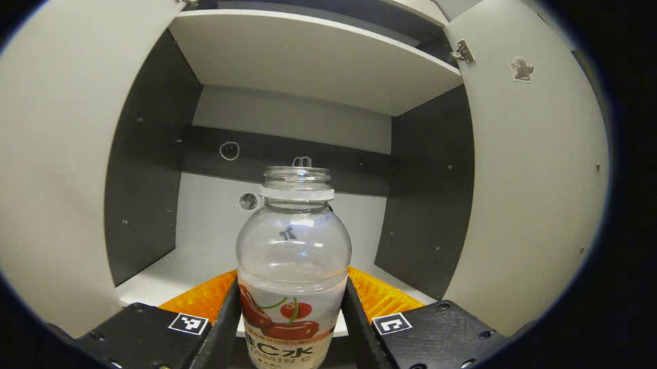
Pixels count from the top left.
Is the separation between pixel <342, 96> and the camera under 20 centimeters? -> No
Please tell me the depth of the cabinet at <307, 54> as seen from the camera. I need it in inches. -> Around 11.0 inches
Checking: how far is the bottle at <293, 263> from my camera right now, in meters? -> Around 0.094 meters
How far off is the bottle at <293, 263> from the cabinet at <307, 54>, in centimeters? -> Around 32.6 centimeters
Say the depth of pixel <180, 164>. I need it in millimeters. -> Around 363 millimeters
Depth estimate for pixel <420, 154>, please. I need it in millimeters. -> Around 404 millimeters
